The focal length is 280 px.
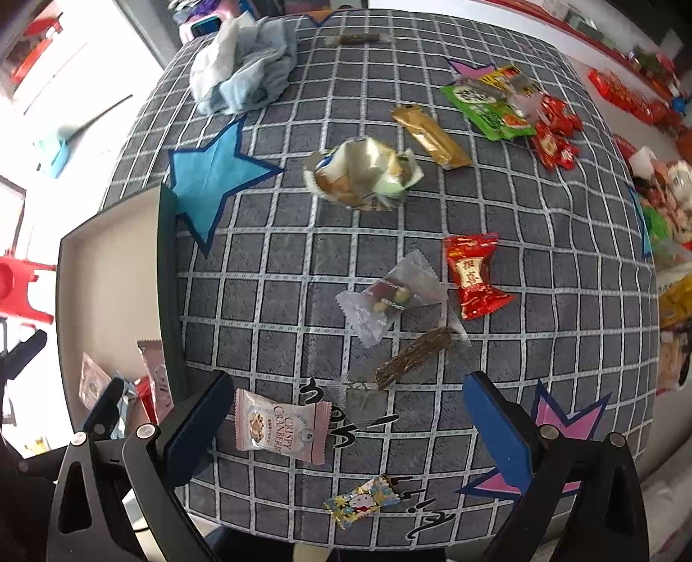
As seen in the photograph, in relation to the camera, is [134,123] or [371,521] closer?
[371,521]

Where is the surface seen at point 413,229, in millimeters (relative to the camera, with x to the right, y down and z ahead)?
(57, -44, 228)

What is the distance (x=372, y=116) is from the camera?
0.832 feet

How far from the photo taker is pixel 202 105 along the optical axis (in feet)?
0.84

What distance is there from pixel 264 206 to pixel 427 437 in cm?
24.6

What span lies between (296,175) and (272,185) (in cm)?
2.4

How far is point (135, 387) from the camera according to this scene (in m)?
0.20

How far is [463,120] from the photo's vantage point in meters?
0.25

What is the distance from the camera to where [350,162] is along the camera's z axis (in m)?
0.17

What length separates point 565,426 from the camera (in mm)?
186

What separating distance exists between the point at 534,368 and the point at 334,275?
0.20m

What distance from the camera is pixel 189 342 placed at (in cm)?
21.9

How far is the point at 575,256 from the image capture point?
21.8 cm

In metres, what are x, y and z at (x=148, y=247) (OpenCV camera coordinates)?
(-0.206, -0.037, 0.235)

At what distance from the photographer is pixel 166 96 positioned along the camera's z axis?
285 mm

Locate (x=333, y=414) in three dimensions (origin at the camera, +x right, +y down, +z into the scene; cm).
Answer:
(-1.0, 10.6, 20.4)

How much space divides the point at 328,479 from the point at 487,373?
0.534 feet

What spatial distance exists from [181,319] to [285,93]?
0.897 ft

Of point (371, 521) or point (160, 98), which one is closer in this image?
point (371, 521)

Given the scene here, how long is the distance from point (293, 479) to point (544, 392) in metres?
0.24
